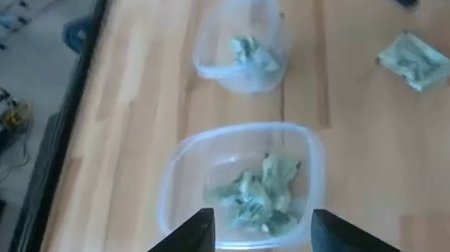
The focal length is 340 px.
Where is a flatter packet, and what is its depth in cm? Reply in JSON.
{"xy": [418, 63], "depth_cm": 25.7}
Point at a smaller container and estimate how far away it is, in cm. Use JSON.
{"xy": [245, 17], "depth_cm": 39.6}
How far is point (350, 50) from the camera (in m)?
0.30
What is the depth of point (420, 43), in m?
0.26
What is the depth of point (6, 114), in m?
2.88
